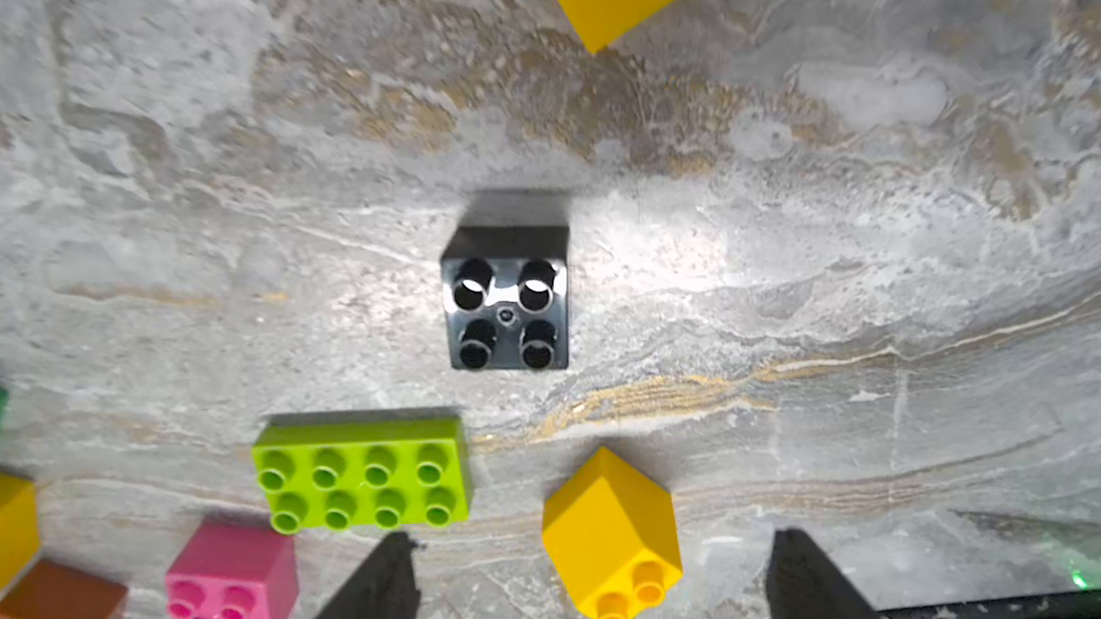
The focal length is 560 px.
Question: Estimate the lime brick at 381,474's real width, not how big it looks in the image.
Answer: 3.2 cm

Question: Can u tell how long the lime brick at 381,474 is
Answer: 6.4 cm

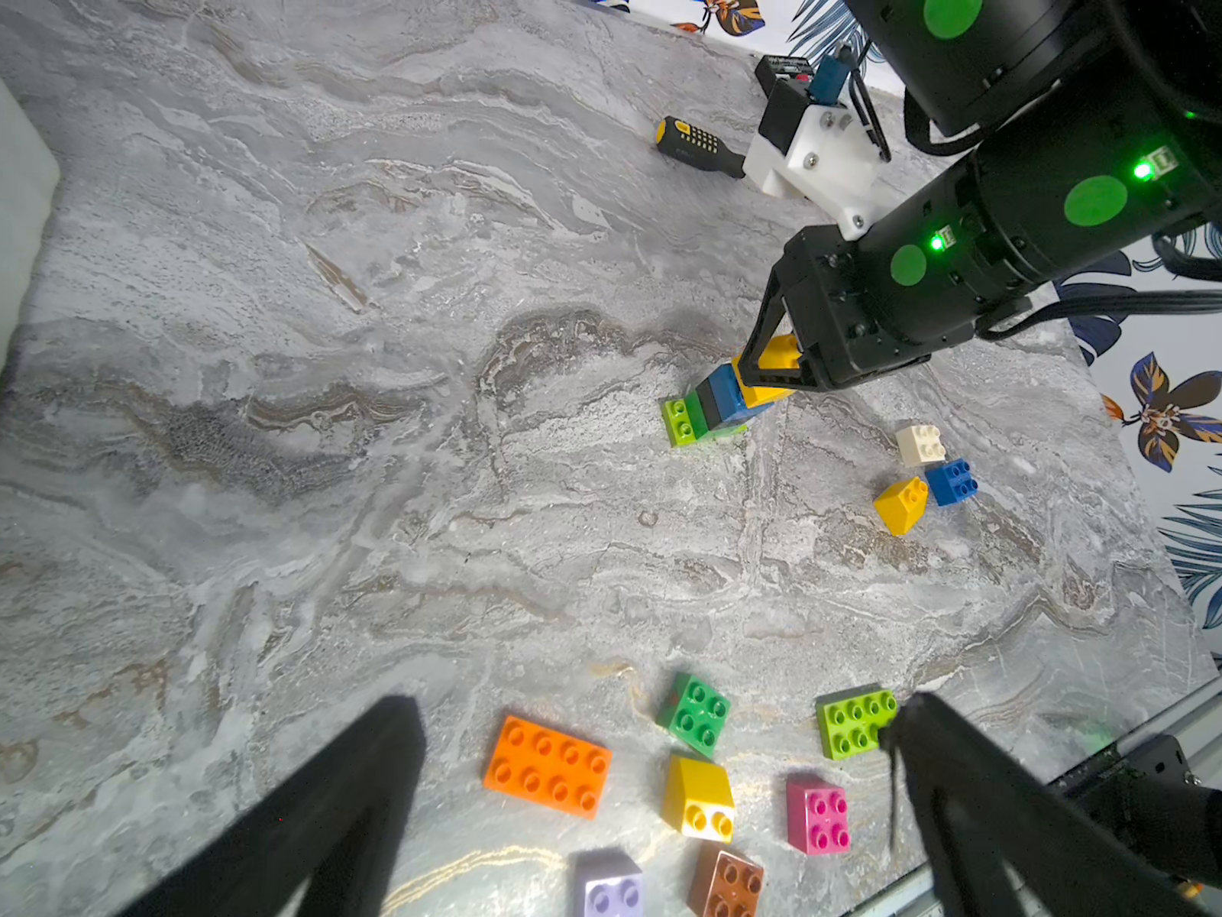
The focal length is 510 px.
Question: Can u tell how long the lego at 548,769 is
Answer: 6.2 cm

